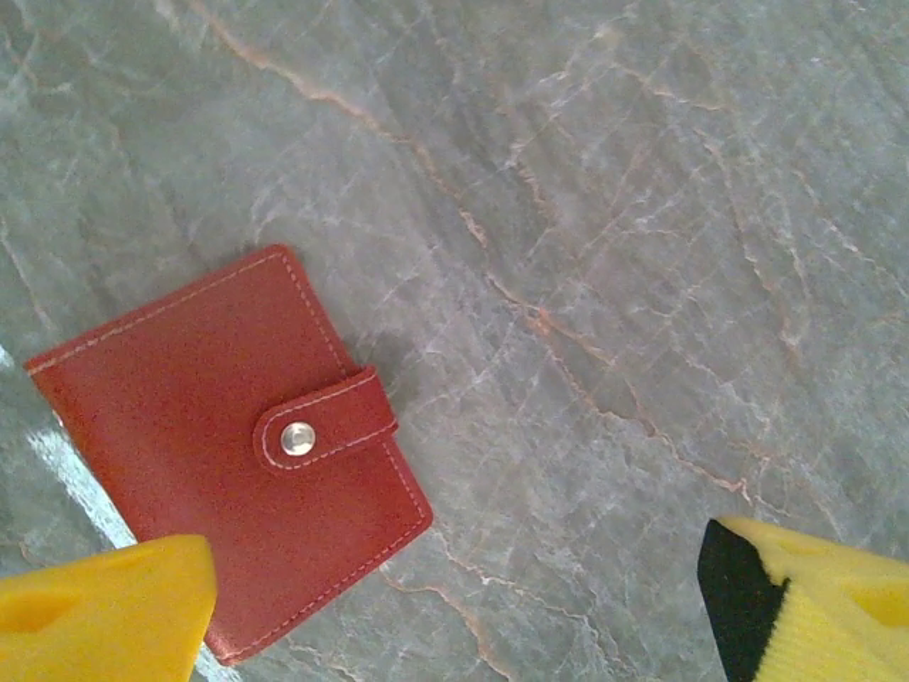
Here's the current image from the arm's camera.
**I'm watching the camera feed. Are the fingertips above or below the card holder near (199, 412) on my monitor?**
below

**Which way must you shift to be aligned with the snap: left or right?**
left

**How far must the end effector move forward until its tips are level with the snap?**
0.060 m

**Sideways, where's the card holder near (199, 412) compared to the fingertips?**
left: 0.071 m

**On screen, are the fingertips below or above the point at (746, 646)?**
above

